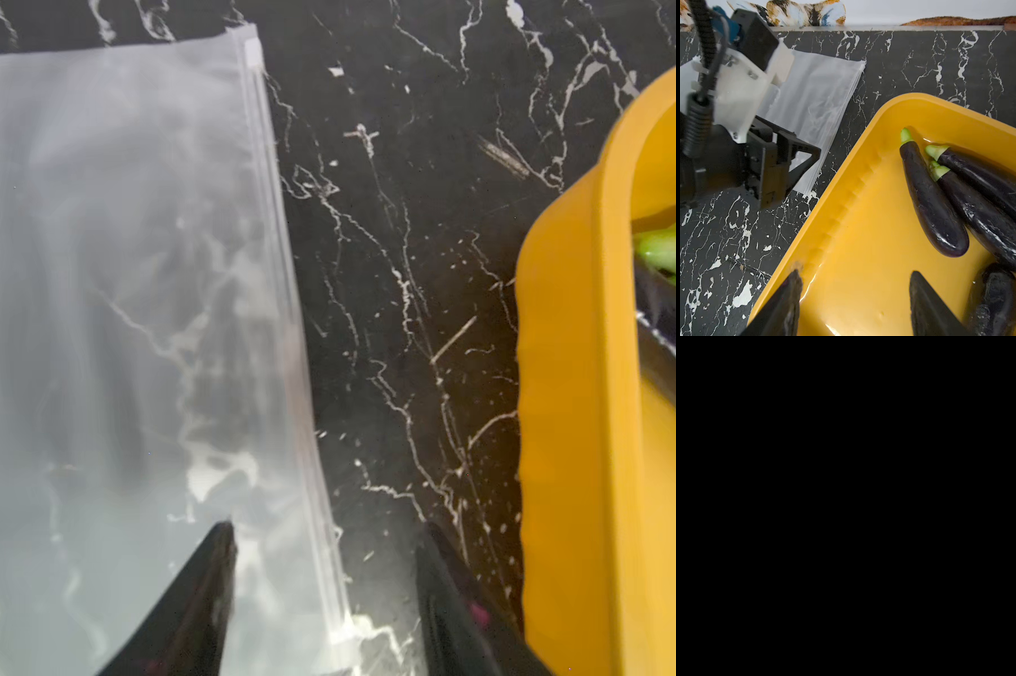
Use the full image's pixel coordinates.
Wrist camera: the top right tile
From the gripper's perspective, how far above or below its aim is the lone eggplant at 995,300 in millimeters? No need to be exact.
down: 106 mm
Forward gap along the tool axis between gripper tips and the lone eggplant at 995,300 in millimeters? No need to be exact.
57 mm
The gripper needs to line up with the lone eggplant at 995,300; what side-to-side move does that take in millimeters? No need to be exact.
right: 140 mm
